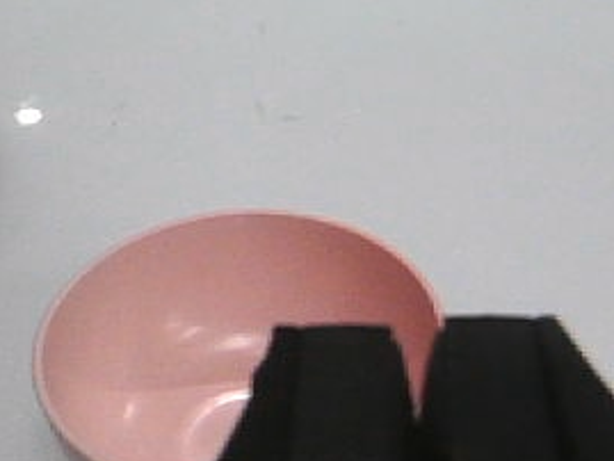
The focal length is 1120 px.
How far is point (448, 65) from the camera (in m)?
0.663
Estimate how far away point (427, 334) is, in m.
0.387
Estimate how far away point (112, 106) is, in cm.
60.1
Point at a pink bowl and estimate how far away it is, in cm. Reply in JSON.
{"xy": [151, 348], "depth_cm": 40.5}
